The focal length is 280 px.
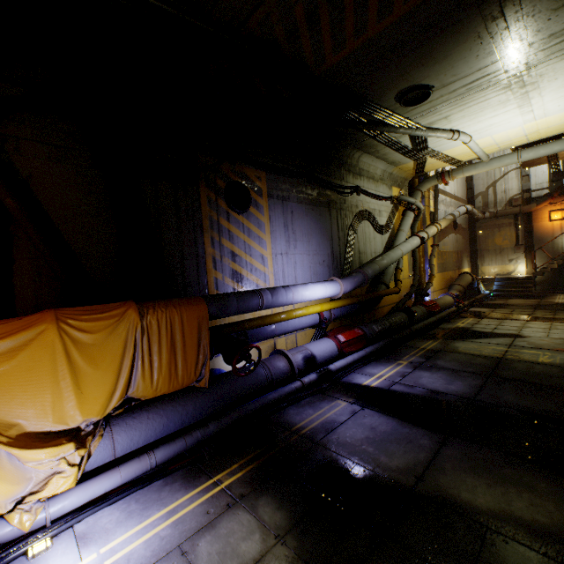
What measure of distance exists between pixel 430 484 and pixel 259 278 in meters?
5.50

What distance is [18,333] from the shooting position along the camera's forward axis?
133 inches

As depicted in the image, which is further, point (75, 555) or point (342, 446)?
point (342, 446)

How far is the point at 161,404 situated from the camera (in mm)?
4707

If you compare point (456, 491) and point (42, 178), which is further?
point (42, 178)

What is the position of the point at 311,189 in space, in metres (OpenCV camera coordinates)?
(0.97, -3.07, 9.30)

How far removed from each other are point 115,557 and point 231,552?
119 cm

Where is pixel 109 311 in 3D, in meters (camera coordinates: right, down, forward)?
(-2.54, 0.43, 4.15)

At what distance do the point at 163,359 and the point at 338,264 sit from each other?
715 cm

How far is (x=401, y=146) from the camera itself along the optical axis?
10.4 metres

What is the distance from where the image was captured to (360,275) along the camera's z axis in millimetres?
9047

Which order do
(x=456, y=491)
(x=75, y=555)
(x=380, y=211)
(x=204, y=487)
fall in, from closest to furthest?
(x=75, y=555)
(x=456, y=491)
(x=204, y=487)
(x=380, y=211)

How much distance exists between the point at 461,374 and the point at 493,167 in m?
10.4

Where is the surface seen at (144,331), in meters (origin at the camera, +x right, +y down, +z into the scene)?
(-2.14, 0.78, 4.41)

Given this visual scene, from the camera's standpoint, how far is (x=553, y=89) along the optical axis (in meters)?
7.69

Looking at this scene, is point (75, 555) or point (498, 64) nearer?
point (75, 555)

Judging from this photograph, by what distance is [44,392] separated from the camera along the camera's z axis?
3.50 meters

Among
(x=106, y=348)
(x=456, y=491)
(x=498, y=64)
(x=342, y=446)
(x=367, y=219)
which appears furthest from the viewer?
(x=367, y=219)

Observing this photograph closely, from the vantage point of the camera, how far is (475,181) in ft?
73.9

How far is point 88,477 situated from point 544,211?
27529mm

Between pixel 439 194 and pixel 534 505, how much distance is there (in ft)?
61.3

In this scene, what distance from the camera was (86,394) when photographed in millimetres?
3820

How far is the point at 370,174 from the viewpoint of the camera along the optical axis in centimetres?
1206
